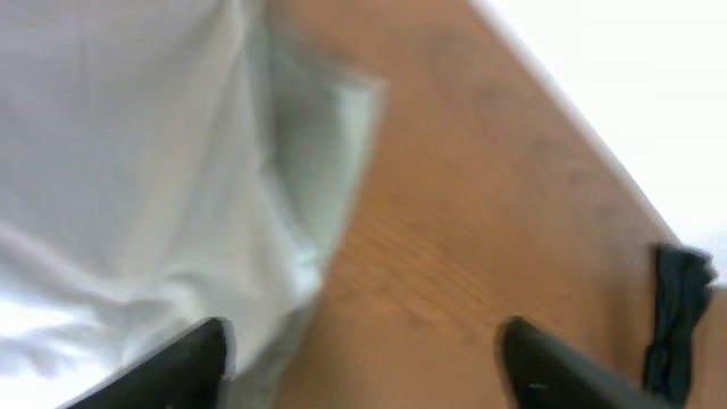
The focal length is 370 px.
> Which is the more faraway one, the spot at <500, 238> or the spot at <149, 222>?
spot at <500, 238>
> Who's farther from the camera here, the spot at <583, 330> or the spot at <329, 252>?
spot at <583, 330>
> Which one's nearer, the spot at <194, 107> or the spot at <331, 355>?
spot at <194, 107>
